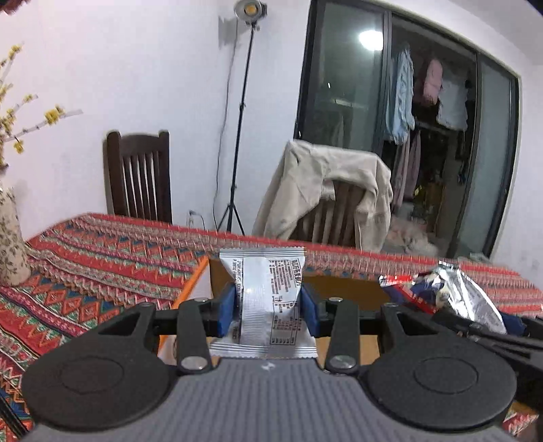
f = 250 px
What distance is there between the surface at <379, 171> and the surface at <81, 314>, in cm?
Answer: 112.6cm
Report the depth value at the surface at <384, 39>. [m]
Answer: 1.468m
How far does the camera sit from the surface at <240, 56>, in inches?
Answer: 56.4in
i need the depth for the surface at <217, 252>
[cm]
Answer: 49.6cm
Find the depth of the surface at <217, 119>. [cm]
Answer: 149.8cm
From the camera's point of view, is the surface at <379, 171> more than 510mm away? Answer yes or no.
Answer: yes
